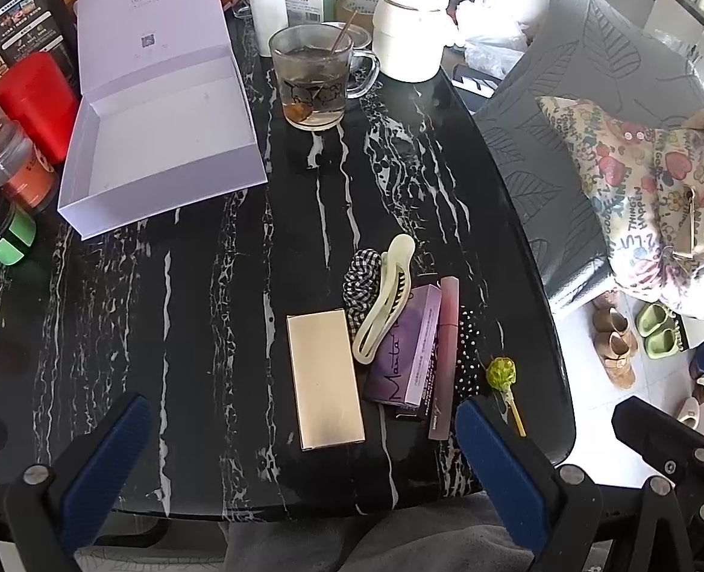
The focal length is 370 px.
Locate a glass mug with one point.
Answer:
(317, 78)

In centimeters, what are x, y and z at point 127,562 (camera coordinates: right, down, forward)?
(-36.1, 48.1, 41.0)

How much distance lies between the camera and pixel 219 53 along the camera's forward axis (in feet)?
1.329

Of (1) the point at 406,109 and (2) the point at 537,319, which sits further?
(1) the point at 406,109

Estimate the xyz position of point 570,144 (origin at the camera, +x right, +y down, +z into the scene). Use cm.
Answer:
(27.3, -16.9, 37.2)

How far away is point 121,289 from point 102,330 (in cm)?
4.6

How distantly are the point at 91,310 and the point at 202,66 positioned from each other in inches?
13.89

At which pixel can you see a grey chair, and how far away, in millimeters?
(518, 131), 536 millimeters

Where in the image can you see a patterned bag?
(663, 205)

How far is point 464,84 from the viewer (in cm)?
140.5

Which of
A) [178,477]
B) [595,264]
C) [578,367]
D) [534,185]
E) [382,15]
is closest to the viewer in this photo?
[178,477]

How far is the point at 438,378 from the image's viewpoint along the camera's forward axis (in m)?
0.281

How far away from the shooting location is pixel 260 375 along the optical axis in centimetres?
29.1

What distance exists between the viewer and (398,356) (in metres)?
0.270

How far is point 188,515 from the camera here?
0.779 feet

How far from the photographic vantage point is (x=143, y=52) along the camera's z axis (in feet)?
1.212

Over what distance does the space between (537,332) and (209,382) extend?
0.303m

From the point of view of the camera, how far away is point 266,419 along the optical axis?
0.910 ft

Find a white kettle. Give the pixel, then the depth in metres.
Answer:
[413, 30], 0.373 metres

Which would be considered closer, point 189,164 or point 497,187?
point 189,164

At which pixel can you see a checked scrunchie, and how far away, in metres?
(358, 280), 0.299 metres

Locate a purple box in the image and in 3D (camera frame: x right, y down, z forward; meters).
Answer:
[406,353], at (0.040, 0.048, 0.263)

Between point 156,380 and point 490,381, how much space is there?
0.286 metres
